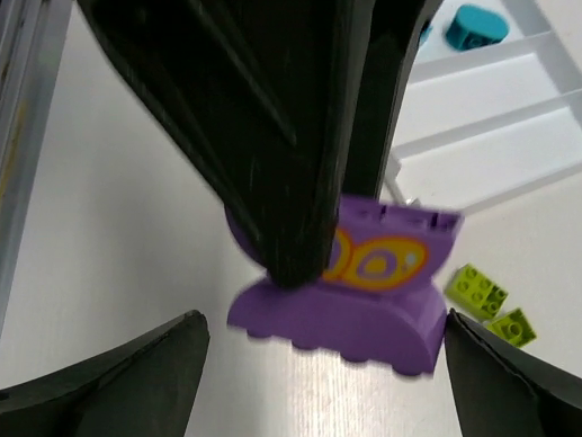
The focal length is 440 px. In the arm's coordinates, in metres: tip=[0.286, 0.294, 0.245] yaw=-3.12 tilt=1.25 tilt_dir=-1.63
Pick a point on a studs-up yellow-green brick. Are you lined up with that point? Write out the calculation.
Studs-up yellow-green brick: at (469, 290)
Where the gripper would land if lowered vertically: (325, 322)
Offset right in the image ≈ 0.173 m
Offset up in the image ≈ 0.088 m
Image right, in the arm's axes = (cos(yaw), sin(yaw)) = (cos(-3.12), sin(-3.12)) = (-1.000, -0.022)
Image up, in the arm's axes = (-sin(yaw), cos(yaw)) = (0.022, -1.000)
Move = offset right · image right + offset up · image up = 0.173 · (-1.000, -0.022) + 0.088 · (0.022, -1.000) = (-0.171, -0.092) m
Target = tip + move = (0.286, 0.294) + (-0.171, -0.092) = (0.115, 0.202) m
Length of the move = √((-0.171)² + (-0.092)²) = 0.194 m
Lined up (within 0.02 m)? 0.194 ≥ 0.02, so no
